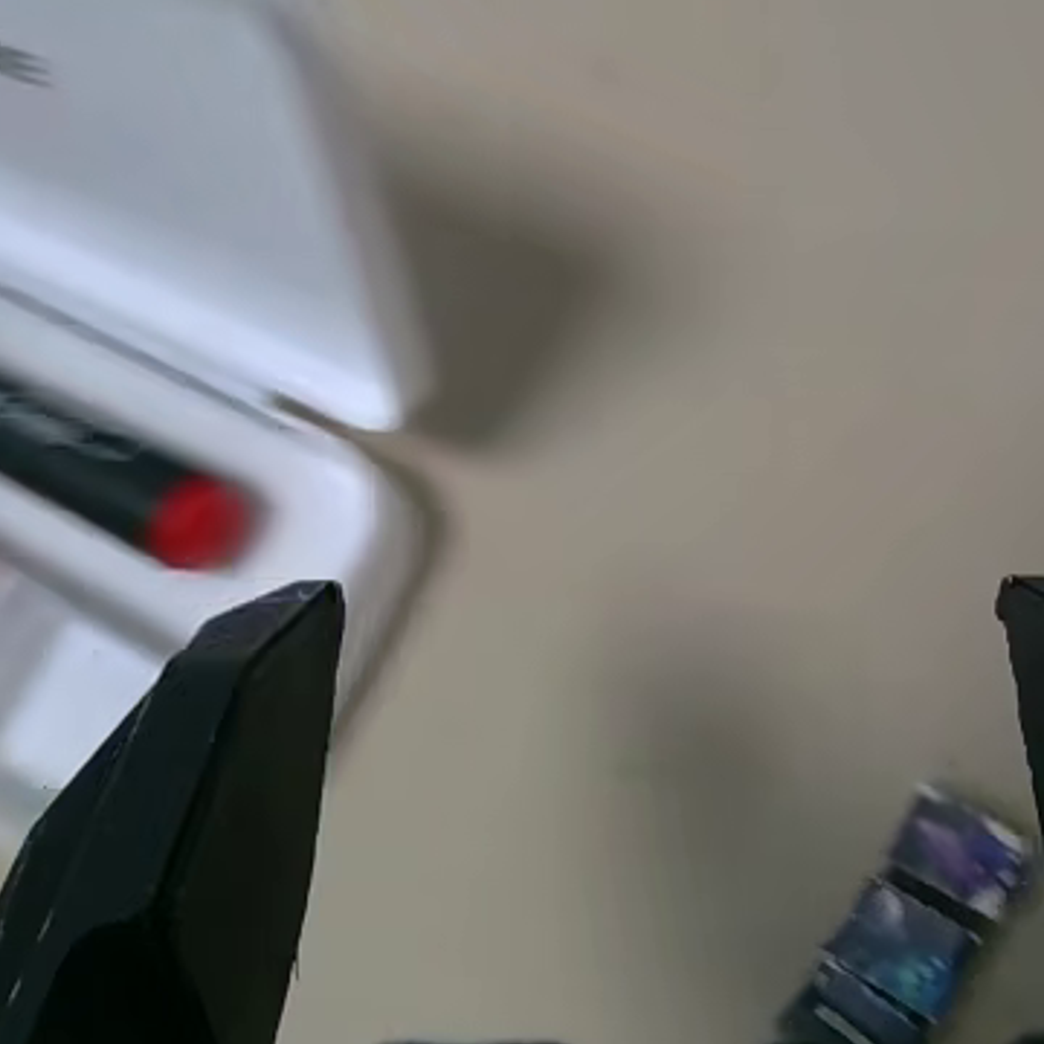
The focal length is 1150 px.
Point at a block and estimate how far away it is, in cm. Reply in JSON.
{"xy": [909, 932], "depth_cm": 15.6}
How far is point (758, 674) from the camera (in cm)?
18.2
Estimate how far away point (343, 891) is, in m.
0.19
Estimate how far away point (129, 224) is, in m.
0.20
